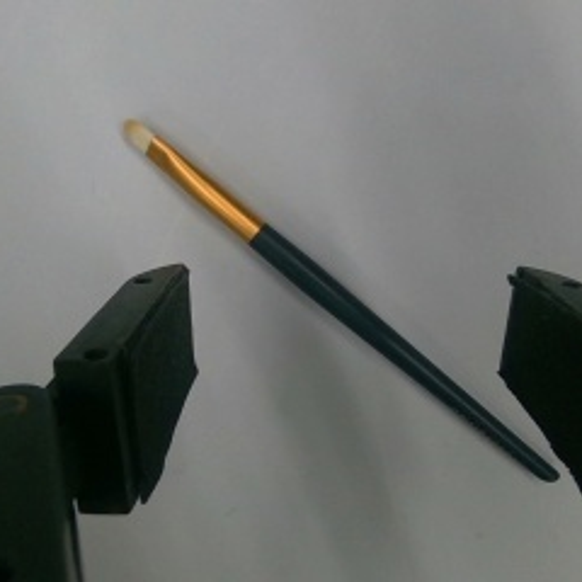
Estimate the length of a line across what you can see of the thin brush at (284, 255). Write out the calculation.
Actual span ≈ 15.4 cm
Edges: (125, 123), (554, 480)
Span in the image = √((554 − 125)² + (480 − 123)²) = 558 px
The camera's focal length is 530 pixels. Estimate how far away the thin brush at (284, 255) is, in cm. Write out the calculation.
Distance = focal length × actual span / span in the image = 530 × 15.4 / 558 = 14.6 cm
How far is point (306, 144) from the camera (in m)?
0.141
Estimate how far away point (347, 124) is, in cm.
14.1
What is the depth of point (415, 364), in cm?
14.4
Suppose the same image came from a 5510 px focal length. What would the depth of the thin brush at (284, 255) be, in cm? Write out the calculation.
Distance = focal length × actual span / span in the image = 5510 × 15.4 / 558 = 152.1 cm
